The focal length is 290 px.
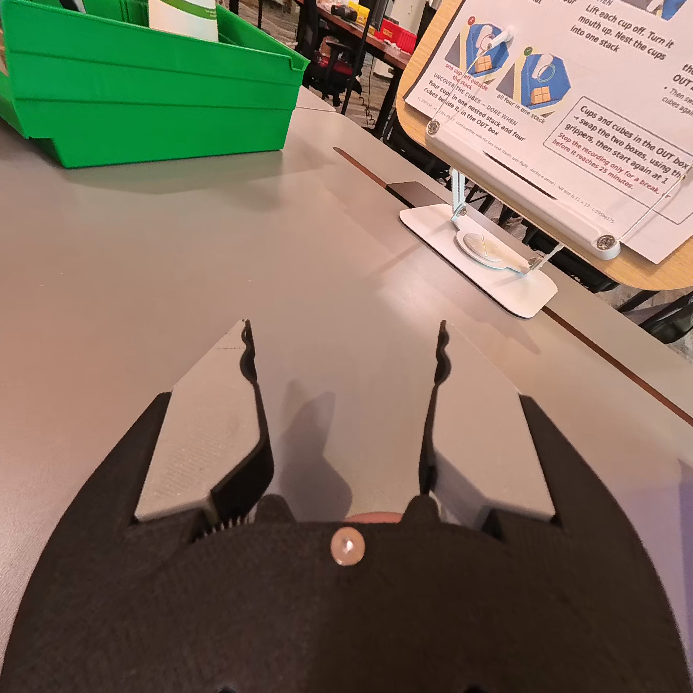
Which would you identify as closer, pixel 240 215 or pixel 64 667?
pixel 64 667

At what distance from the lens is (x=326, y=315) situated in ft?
0.803

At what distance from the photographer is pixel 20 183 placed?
223 millimetres

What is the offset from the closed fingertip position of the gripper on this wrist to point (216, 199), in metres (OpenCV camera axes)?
(-0.131, -0.134, 0.141)

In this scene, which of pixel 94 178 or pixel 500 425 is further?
pixel 94 178

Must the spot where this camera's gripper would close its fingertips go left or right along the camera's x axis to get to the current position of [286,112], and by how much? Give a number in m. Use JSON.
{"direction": "left", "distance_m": 0.076}

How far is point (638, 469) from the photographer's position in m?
0.254

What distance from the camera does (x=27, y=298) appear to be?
0.171 meters

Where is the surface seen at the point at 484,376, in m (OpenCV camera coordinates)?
(0.045, 0.010, 0.095)

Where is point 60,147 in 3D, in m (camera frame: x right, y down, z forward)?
(-0.229, -0.159, 0.232)

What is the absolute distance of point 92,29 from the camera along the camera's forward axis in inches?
7.90

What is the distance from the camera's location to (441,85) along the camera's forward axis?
293 millimetres

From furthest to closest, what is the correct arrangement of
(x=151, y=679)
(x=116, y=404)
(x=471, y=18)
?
1. (x=471, y=18)
2. (x=116, y=404)
3. (x=151, y=679)

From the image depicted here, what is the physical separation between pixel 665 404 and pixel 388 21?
303.2 centimetres

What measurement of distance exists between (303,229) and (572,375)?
0.328 metres

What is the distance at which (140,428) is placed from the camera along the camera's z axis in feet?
0.247

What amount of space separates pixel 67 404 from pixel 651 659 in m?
0.212

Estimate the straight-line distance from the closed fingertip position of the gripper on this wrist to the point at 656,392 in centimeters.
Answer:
42.1

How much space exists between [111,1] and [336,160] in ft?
0.986

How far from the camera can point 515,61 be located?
26.2 centimetres

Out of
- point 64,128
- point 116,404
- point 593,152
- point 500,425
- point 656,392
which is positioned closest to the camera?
point 500,425

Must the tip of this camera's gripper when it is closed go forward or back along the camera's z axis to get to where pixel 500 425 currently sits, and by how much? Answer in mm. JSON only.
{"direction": "back", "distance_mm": 75}

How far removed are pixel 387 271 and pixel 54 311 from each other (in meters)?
0.267

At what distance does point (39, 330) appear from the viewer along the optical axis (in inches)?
6.41

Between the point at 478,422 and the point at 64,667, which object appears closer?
the point at 64,667

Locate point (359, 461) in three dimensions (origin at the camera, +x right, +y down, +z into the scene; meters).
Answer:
(0.008, 0.070, 0.177)

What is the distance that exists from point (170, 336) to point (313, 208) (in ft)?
0.780
